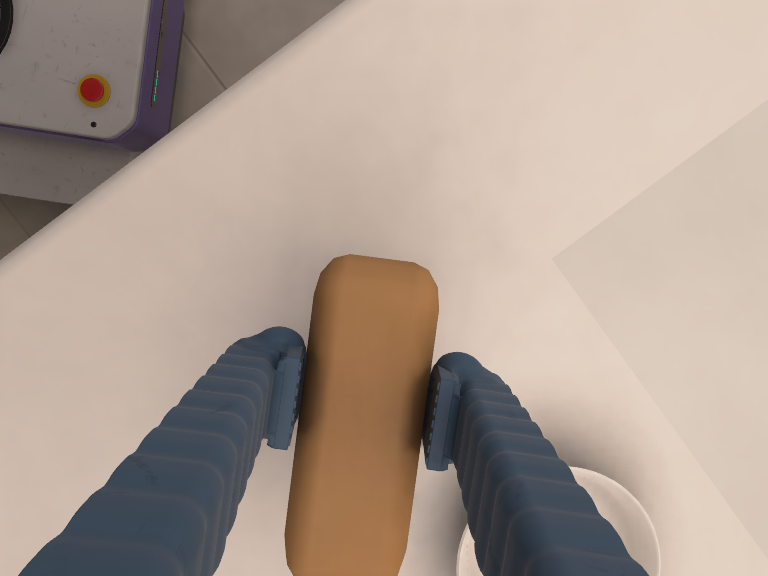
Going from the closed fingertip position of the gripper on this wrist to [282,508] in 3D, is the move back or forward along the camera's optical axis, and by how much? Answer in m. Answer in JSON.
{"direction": "forward", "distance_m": 0.093}

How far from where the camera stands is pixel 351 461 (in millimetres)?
282

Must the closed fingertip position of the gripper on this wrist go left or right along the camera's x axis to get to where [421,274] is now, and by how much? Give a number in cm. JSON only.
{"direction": "right", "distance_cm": 2.5}

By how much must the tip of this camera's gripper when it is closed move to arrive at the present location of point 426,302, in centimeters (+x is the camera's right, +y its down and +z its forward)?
(2.7, -4.2, -1.8)

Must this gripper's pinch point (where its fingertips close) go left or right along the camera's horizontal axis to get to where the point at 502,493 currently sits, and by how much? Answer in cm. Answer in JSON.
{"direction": "right", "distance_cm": 3.8}

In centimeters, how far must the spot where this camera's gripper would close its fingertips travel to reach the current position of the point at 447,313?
10.4

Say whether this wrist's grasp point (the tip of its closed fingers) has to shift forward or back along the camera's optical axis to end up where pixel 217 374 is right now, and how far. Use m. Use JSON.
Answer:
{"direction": "back", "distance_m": 0.069}

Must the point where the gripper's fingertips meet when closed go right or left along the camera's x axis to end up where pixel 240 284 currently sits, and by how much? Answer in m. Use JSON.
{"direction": "left", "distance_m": 0.073}

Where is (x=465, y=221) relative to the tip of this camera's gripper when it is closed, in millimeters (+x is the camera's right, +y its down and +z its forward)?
(56, -86, 84)

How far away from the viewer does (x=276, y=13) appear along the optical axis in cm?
120.4

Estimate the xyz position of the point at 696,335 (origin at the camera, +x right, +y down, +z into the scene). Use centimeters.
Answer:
(18.3, 2.8, 39.1)

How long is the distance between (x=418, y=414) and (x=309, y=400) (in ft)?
0.155

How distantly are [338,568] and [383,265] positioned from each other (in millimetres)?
131

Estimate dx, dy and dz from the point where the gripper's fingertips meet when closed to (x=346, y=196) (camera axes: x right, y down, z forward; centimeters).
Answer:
(-1.3, -10.0, 8.2)

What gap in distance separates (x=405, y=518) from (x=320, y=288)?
107mm

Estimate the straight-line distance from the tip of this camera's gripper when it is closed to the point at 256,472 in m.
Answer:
0.127

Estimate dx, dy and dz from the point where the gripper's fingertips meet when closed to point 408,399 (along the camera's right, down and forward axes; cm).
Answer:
(1.9, -0.1, -1.7)

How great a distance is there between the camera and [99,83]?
96.3cm

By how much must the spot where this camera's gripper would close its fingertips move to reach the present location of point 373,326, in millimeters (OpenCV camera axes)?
(4, -32, -21)

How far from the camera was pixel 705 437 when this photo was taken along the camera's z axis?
39.6 cm
